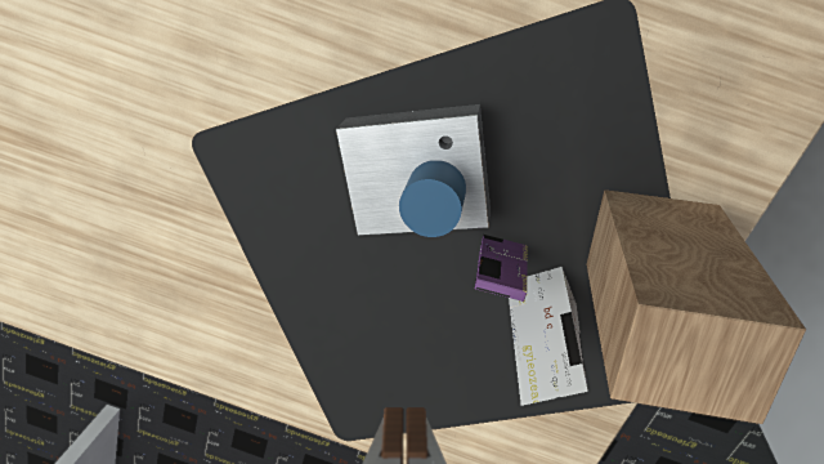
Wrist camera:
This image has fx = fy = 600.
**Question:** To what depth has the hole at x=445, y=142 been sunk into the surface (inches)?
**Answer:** 0.6

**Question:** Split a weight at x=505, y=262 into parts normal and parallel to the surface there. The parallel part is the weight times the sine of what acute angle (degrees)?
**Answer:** 90

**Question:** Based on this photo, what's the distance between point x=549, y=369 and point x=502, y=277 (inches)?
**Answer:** 2.9

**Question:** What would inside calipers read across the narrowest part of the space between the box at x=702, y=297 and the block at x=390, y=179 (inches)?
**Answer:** 3.3

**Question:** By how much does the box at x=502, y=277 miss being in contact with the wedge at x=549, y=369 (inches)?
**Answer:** 0.8

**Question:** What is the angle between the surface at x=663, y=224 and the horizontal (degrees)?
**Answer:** 90

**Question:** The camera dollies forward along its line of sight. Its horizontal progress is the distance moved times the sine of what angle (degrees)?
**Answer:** 28

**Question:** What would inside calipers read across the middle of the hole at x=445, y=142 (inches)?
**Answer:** 0.4

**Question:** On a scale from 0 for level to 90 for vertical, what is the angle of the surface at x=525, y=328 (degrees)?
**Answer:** 71

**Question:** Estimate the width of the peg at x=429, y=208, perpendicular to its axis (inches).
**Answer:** 1.7

